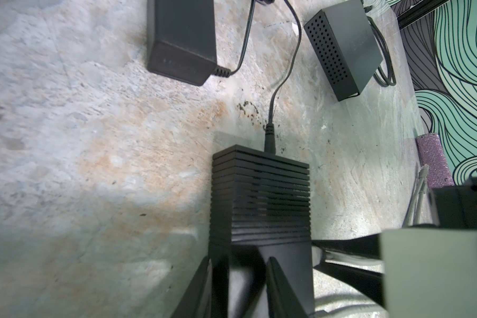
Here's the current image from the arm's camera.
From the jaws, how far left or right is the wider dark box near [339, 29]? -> Roughly 125 mm to the right for the wider dark box near [339, 29].
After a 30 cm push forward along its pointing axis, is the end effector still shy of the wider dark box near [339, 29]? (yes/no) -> No
